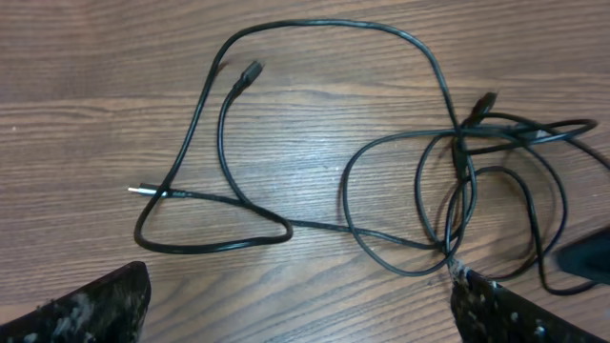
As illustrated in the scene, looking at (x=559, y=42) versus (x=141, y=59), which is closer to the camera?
(x=141, y=59)

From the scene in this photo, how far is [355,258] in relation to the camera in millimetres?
280

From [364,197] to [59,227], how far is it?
257mm

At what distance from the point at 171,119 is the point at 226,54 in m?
0.08

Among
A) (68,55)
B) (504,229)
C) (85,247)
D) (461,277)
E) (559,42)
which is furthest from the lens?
(559,42)

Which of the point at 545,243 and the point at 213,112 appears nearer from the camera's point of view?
the point at 213,112

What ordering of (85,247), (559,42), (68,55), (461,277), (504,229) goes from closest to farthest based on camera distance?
(461,277), (85,247), (68,55), (504,229), (559,42)

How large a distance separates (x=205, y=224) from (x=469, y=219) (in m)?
0.24

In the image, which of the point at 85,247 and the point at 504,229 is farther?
the point at 504,229

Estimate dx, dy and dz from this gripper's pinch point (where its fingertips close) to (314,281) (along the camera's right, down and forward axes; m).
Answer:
(0.008, 0.062, 0.175)

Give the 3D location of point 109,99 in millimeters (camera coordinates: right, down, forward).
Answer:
(-173, -64, 270)

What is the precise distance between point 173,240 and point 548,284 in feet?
1.18

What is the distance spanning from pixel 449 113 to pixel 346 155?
12.2 centimetres

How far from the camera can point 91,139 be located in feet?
0.86

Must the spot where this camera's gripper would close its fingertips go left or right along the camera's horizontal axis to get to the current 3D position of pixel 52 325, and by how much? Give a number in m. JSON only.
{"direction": "left", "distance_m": 0.048}

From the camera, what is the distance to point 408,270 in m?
0.29

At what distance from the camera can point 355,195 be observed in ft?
0.95

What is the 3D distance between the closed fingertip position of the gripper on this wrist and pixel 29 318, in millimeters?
64

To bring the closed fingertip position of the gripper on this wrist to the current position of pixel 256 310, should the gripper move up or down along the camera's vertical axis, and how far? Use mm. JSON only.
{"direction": "down", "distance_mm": 82}

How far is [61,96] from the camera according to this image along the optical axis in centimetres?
26.4

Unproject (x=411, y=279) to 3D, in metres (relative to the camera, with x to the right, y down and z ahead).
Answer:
(0.097, 0.099, 0.284)

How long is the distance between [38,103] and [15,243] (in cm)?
11.6

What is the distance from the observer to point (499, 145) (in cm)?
32.3

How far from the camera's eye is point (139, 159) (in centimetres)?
26.5

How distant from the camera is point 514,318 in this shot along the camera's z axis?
0.229 feet

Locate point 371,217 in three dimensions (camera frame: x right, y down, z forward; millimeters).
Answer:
(61, 43, 288)

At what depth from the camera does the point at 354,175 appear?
0.960ft
